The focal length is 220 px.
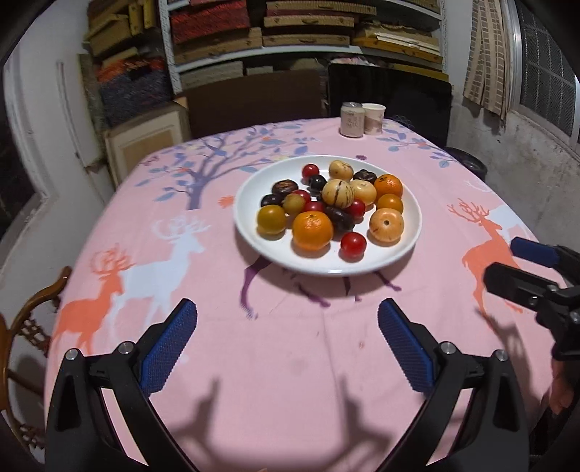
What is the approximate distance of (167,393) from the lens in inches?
6.05

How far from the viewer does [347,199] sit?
256mm

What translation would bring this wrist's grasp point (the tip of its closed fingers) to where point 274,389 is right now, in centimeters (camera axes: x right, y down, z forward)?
(-1.0, 9.7, 3.4)

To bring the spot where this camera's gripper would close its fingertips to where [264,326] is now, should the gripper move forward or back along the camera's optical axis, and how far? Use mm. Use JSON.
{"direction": "forward", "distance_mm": 79}

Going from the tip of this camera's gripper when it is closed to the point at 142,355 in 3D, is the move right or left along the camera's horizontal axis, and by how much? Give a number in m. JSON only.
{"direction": "left", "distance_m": 0.054}

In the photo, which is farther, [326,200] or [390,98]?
[390,98]

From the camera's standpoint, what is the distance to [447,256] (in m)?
0.245

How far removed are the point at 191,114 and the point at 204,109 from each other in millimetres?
84

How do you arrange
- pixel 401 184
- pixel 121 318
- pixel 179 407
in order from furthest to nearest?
pixel 401 184 → pixel 121 318 → pixel 179 407

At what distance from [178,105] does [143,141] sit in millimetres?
326

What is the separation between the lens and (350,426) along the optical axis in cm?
13.2

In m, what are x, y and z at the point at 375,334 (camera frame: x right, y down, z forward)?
(0.087, 0.093, 0.192)

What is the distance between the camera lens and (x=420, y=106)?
3.760 ft

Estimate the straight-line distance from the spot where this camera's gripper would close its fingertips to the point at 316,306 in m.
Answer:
0.102

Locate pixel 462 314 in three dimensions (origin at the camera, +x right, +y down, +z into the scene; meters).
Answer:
(0.201, 0.085, 0.185)

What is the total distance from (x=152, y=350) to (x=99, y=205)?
5.307 ft

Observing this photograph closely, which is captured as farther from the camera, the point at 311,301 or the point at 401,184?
the point at 401,184

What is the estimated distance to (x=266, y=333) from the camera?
205mm

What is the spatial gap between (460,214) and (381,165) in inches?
7.65

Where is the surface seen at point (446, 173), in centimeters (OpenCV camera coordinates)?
(35.4, -14.6, 38.7)

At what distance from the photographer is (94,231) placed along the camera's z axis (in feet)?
1.078

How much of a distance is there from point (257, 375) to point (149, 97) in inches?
64.77

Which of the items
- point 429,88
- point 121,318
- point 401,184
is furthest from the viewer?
point 429,88

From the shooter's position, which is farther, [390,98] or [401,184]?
[390,98]

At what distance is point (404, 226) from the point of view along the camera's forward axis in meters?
0.271

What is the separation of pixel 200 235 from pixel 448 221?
388 millimetres

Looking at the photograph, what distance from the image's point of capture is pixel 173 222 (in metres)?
0.332
